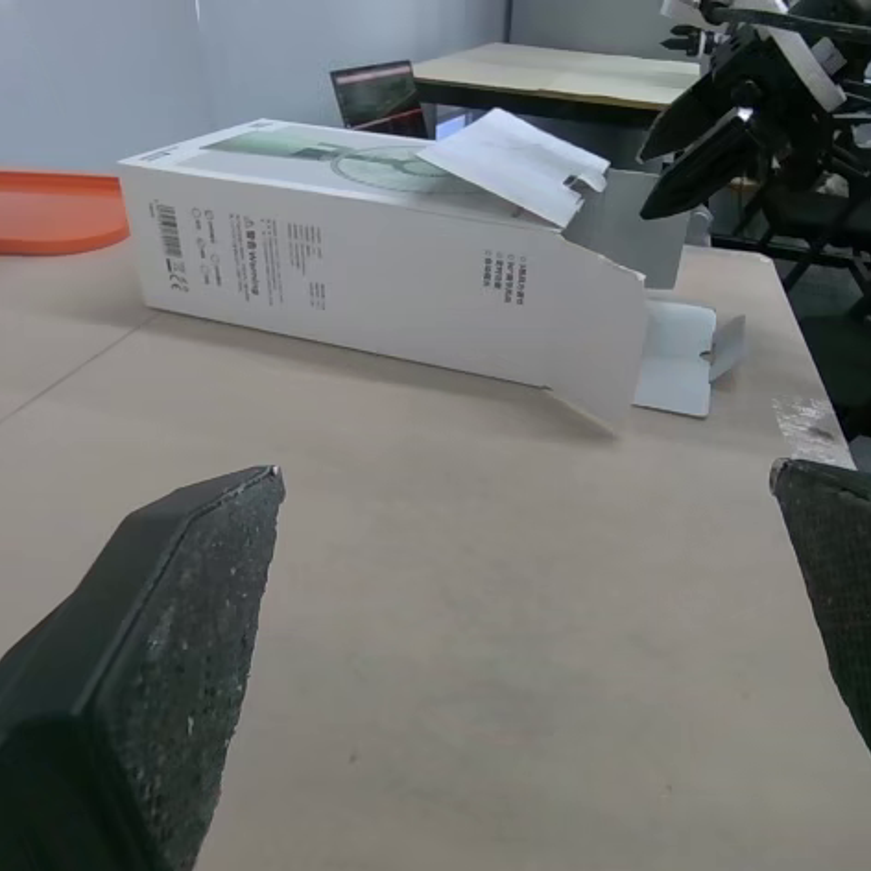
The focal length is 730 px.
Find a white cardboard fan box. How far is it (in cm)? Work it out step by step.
Location: (381, 244)
Opposite edges: (390, 355), (446, 140)
Span in the image = √((446 − 390)² + (355 − 140)²) = 222 px
True span ≈ 11.1 cm
Distance = focal length × true span ÷ span in the image = 730 × 11.1 ÷ 222 = 36.5 cm
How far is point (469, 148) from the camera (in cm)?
37.7
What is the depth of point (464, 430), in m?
0.35
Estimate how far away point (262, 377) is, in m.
0.36
